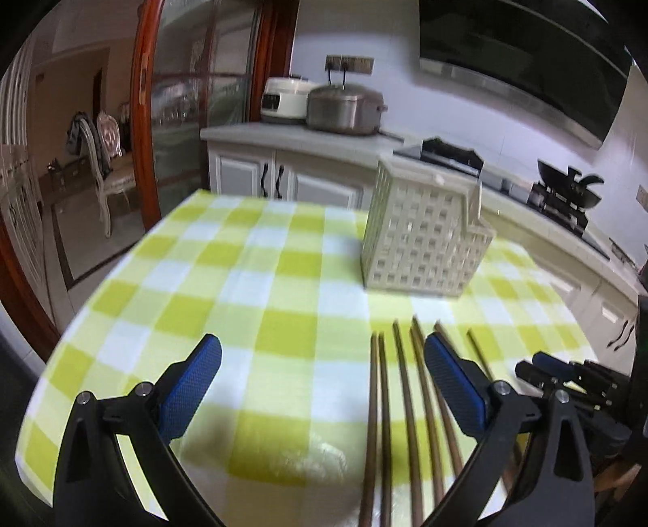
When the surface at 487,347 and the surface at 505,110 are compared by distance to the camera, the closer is the surface at 487,347.
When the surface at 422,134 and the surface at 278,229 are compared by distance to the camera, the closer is the surface at 278,229.
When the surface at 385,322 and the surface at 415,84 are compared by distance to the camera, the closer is the surface at 385,322.
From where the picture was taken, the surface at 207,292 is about 269mm away.
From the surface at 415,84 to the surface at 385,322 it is 1134mm.
